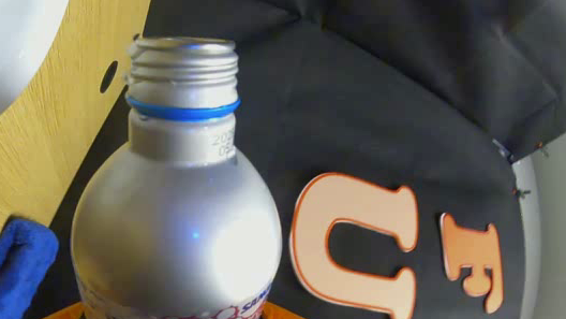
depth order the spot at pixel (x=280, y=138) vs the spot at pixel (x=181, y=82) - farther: the spot at pixel (x=280, y=138)
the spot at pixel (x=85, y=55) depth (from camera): 0.277 metres
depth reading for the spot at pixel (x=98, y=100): 0.381 metres
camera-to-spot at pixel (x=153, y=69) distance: 0.067 metres
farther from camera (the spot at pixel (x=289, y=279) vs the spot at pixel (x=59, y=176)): the spot at pixel (x=289, y=279)
